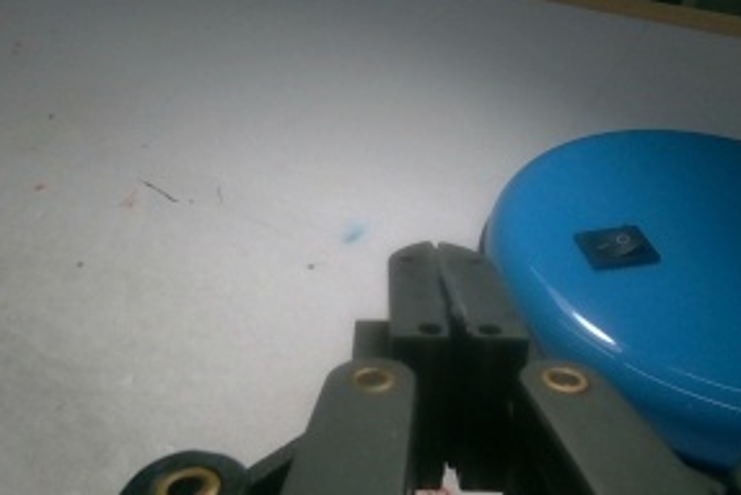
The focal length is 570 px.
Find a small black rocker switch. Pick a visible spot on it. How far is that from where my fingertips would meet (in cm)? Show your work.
Where the fingertips would meet: pixel (434, 307), depth: about 11.2 cm
Small black rocker switch: pixel (617, 247), depth: about 16.8 cm
Ahead = object depth - fingertip depth = 16.8 - 11.2 = 5.6 cm
Right of the fingertips: about 5.9 cm
Down from the fingertips: about -1.5 cm
Total distance = sqrt(ahead^2 + right^2 + down^2) = sqrt(5.6^2 + 5.9^2 + (-1.5)^2) = 8.3 cm
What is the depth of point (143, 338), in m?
0.180
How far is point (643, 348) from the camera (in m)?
0.145
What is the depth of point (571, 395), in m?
0.069
